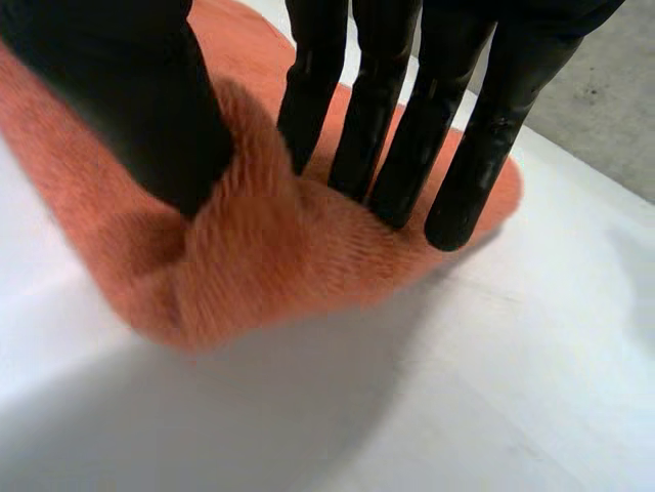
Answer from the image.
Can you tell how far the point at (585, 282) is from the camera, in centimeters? About 24.4 centimeters.
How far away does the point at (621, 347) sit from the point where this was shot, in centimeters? About 20.2 centimeters.
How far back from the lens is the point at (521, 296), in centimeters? About 20.1 centimeters.
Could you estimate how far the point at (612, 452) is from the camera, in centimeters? About 14.4 centimeters.
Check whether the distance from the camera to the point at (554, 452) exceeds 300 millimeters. No.
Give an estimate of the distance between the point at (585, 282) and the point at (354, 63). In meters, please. About 0.308 meters.
